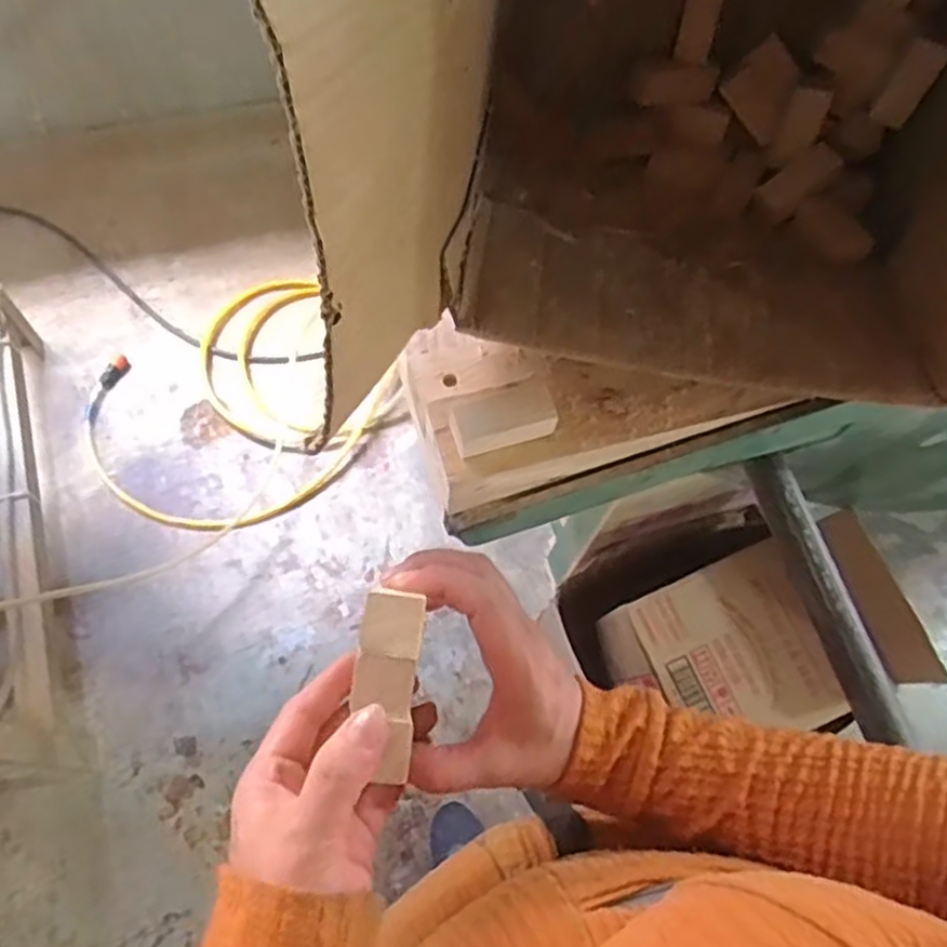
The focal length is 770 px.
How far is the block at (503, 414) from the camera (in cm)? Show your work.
Edge pixels: (451, 433), (554, 403)
Real size ≈ 6.4 cm
Size in the image = √((554 - 451)² + (433 - 403)²) = 107 px
Distance = focal length · real size / size in the image = 770 · 6.4 / 107 = 46.1 cm
